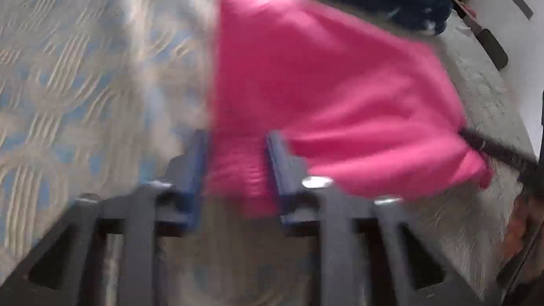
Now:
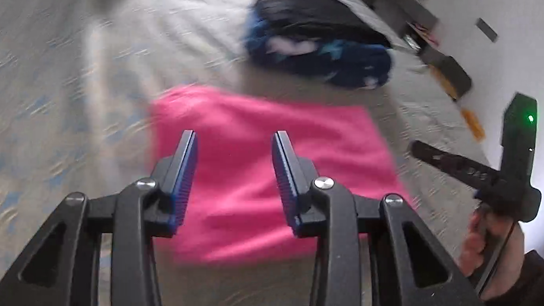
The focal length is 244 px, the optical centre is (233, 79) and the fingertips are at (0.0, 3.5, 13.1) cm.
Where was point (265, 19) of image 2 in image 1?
out of view
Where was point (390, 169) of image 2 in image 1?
[461, 116]
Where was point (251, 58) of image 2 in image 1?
out of view
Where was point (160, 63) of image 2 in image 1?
out of view
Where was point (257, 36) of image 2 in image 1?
out of view
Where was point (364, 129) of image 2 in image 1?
[433, 70]
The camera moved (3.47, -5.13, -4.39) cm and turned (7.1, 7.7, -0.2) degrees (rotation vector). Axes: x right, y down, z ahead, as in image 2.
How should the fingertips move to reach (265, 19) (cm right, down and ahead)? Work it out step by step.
In image 1: out of view, so can't triangulate
Depth by eye: about 35.3 cm
Right of the camera: about 4.7 cm
Down from the camera: about -8.9 cm
Offset = (right, down, depth) - fingertips = (4.7, -8.9, 35.3) - (0.0, 3.5, 13.1) = (4.7, -12.4, 22.2) cm
Would the fingertips close on that exact spot? no
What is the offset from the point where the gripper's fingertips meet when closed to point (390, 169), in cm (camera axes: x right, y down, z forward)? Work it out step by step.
In image 1: (461, 116)
Lens distortion: too large to triangulate
Depth by eye: about 24.9 cm
Right of the camera: about 20.1 cm
Down from the camera: about 11.6 cm
Offset = (right, down, depth) - fingertips = (20.1, 11.6, 24.9) - (0.0, 3.5, 13.1) = (20.1, 8.1, 11.8) cm
Would the fingertips close on that exact spot? no
